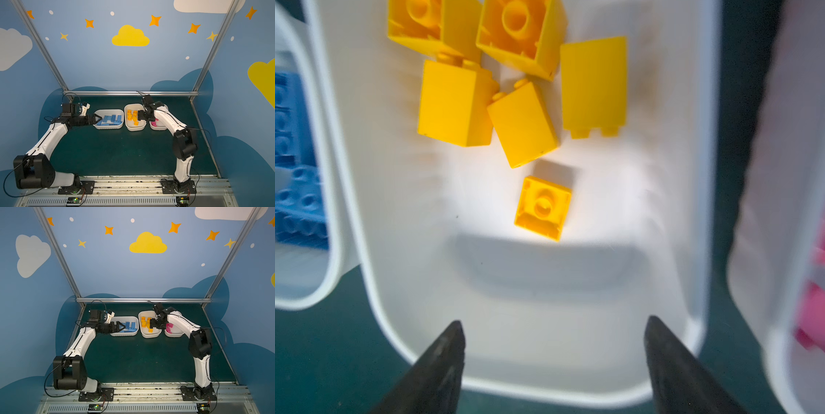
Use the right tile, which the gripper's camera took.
distance camera to the surface at <605, 104>	124 millimetres
the lone brick @ <543, 207> ↔ the surface at <560, 4> distance	105 millimetres
depth at the lone brick @ <543, 207>	161 millimetres
3D distance between the surface at <765, 304> and the surface at <424, 316>	178 millimetres
the surface at <494, 110> observed depth	148 millimetres
the surface at <560, 4> range from camera	120 millimetres
the surface at <765, 304> depth value	106 millimetres
